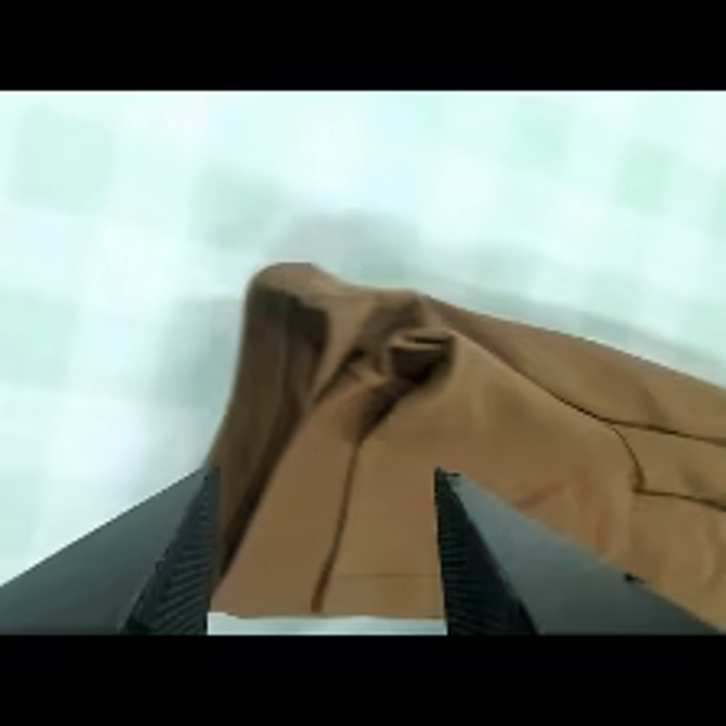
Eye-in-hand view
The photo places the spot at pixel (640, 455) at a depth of 426 millimeters.
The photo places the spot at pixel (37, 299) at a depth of 338 millimeters.
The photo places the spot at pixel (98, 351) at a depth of 350 millimeters.
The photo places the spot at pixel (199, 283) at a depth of 362 millimeters.
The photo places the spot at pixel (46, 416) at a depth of 346 millimeters.
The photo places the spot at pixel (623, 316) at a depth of 455 millimeters.
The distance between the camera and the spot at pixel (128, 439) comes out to 359 millimeters.
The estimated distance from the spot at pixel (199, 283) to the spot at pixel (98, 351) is 55 millimeters.
